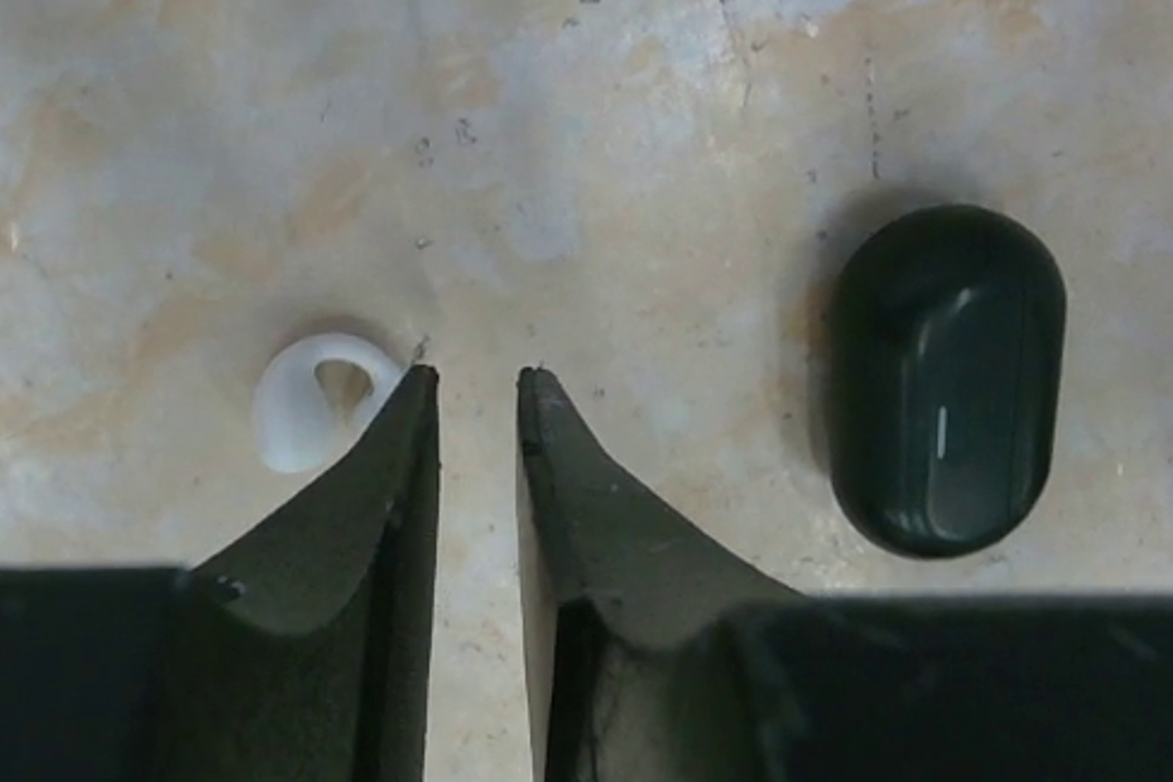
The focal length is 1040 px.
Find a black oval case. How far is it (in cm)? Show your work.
Position in the image: (943, 377)
Endpoints: (831, 381), (1059, 381)
Span in the image = 1059 - 831 = 228 px
Physical span: about 3.7 cm
Depth = focal length * physical span / span in the image = 1040 * 3.7 / 228 = 16.9 cm
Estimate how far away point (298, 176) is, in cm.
16.2
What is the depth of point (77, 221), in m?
0.16
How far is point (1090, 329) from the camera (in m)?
0.20
